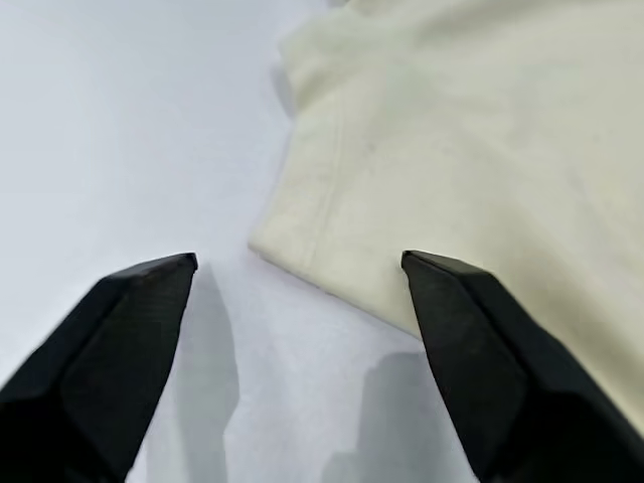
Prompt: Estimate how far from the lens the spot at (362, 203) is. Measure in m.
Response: From the viewpoint of this photo, the spot at (362, 203) is 0.111 meters away.

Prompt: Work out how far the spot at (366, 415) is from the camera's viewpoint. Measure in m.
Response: Relative to the camera, the spot at (366, 415) sits at a depth of 0.096 meters.

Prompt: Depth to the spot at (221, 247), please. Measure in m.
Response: The spot at (221, 247) appears at a camera distance of 0.117 meters.

